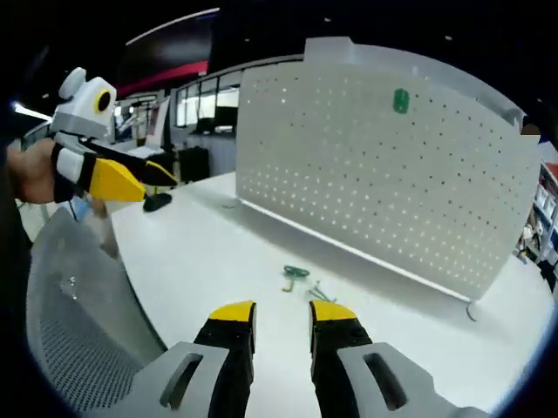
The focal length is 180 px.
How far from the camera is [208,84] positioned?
12.975ft

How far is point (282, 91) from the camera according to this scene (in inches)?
12.90

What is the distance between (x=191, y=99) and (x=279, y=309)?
5876 millimetres

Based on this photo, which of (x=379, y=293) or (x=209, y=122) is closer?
(x=379, y=293)

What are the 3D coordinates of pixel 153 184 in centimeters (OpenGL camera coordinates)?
(-15.1, 3.6, -17.5)

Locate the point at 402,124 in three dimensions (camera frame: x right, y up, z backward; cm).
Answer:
(19.7, 15.0, -22.9)

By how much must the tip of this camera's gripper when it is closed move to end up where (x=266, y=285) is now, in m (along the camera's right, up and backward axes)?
(-0.037, -0.057, -0.153)

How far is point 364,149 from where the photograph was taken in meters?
0.286

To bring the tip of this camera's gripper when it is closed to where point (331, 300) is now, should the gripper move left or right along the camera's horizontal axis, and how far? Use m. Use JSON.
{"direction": "right", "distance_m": 0.066}

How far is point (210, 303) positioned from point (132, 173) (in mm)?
204

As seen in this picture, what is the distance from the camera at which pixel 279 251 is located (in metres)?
0.358

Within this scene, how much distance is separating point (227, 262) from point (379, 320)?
10.91 inches

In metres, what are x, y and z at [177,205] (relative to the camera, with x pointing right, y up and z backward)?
(-0.306, 0.030, -0.477)

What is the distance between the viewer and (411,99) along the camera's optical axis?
0.201 meters

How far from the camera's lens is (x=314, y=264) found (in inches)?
13.15

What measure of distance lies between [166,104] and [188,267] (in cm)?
71.5

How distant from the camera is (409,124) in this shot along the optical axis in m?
0.222

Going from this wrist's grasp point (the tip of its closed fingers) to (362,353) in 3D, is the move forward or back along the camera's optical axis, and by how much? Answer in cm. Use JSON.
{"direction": "back", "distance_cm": 7.8}

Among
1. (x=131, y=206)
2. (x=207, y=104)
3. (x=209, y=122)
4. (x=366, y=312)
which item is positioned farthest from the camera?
(x=207, y=104)

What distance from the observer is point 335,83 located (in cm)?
26.3

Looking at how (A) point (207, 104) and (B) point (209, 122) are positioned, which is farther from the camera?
(A) point (207, 104)

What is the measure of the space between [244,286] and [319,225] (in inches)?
8.29

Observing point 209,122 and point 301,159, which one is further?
point 209,122

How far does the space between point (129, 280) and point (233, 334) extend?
306mm

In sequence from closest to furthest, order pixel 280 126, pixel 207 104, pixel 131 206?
pixel 280 126, pixel 131 206, pixel 207 104

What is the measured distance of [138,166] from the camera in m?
0.158

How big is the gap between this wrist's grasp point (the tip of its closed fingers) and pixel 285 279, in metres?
0.174
